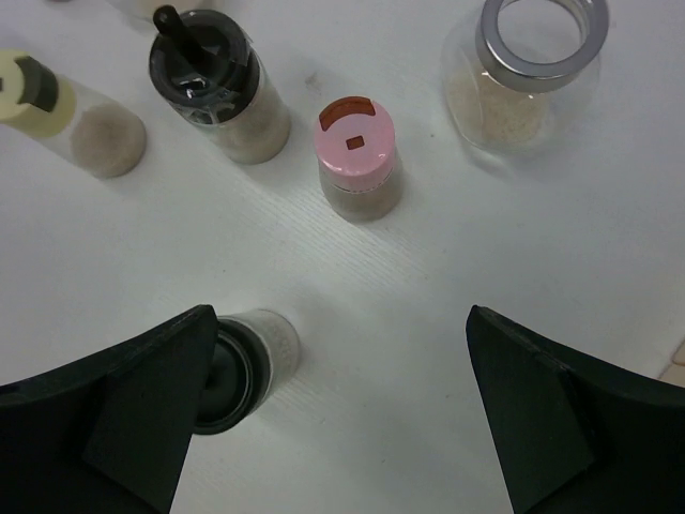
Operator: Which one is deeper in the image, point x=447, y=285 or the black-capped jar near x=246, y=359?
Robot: Point x=447, y=285.
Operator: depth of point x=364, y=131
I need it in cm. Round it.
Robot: 23 cm.
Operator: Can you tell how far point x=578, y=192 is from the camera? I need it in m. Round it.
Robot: 0.32 m.
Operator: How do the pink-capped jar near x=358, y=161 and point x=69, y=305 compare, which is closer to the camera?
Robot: The pink-capped jar near x=358, y=161.
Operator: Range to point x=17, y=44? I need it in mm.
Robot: 381 mm.
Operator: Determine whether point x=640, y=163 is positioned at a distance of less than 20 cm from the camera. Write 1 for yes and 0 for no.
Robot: 0
